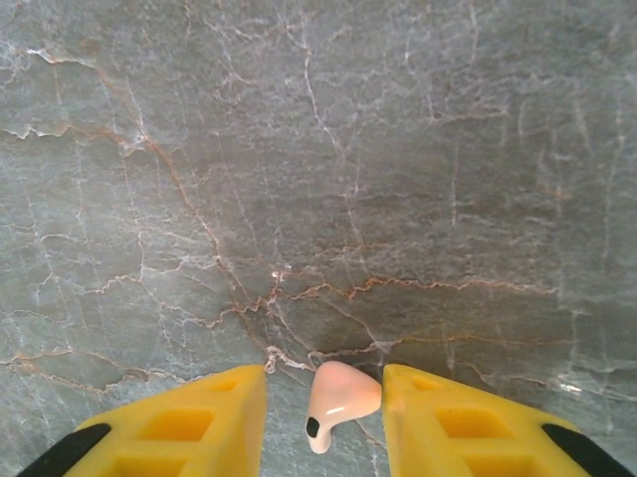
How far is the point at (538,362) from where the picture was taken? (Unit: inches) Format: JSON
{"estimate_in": 3.1}
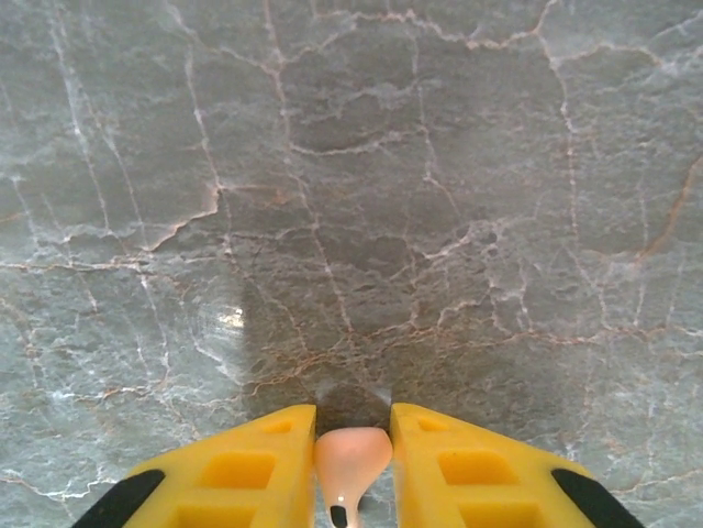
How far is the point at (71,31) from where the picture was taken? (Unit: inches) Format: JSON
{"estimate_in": 2.7}
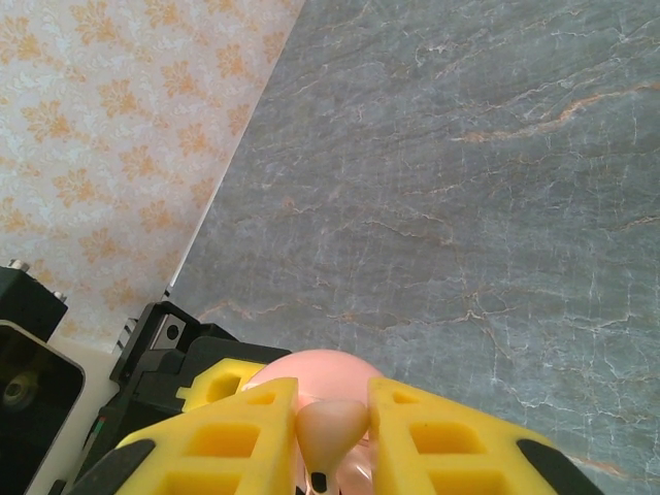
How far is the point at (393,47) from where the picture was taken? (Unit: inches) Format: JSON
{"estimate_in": 18.7}
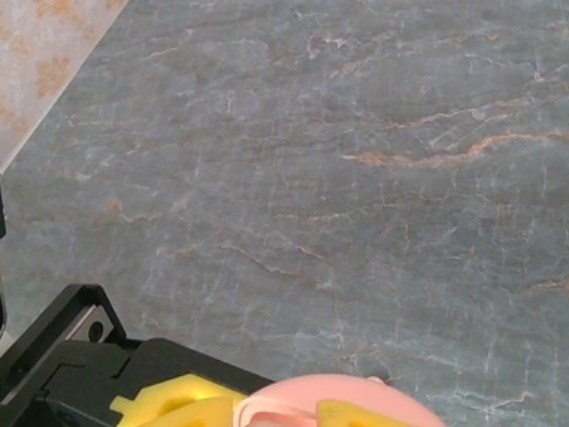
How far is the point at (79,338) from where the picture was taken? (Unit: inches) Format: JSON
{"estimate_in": 6.0}
